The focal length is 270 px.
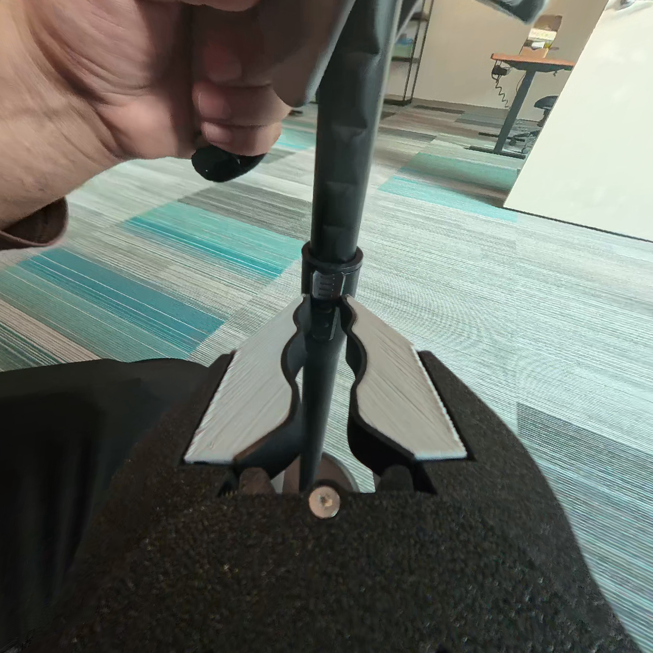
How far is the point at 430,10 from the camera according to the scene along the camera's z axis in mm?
4457

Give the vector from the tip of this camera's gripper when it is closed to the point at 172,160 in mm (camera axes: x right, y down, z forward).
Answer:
(-1186, -1264, 1959)

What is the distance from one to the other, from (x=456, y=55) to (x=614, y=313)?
19.133 feet

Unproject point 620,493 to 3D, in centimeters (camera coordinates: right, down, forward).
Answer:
(68.0, 38.5, 63.3)

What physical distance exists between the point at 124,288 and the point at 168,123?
1109 mm

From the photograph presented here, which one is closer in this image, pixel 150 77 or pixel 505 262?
pixel 150 77

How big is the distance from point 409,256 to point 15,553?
4.574ft

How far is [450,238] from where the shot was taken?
1.491 m

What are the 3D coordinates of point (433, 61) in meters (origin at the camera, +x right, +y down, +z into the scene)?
(1.876, -4.650, 4.806)

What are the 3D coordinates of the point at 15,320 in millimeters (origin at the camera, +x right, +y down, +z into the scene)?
(-1003, -19, 885)

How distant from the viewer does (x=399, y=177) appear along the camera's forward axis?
2191 millimetres

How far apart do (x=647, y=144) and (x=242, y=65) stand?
2215 mm

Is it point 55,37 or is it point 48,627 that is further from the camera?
point 55,37

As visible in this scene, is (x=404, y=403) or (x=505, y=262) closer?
(x=404, y=403)

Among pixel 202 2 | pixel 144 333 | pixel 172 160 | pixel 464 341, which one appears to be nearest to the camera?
pixel 202 2

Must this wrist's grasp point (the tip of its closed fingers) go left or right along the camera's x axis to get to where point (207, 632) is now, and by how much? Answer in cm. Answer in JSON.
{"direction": "left", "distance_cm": 1.6}

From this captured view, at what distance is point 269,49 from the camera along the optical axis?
3.79 inches

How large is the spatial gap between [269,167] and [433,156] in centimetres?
165.4

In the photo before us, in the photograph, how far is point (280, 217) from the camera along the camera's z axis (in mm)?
1536

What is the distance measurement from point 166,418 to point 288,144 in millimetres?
3200

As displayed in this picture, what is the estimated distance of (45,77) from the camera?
0.125 m

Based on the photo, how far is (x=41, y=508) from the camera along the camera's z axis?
220 mm

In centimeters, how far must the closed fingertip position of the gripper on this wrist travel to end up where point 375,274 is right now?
109.5

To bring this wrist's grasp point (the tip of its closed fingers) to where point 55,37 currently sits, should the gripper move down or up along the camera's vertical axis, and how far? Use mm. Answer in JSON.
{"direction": "up", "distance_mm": 102}

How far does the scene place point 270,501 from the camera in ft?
0.169

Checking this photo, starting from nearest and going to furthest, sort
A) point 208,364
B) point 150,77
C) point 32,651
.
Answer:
point 32,651
point 150,77
point 208,364

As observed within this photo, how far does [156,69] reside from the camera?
12.2cm
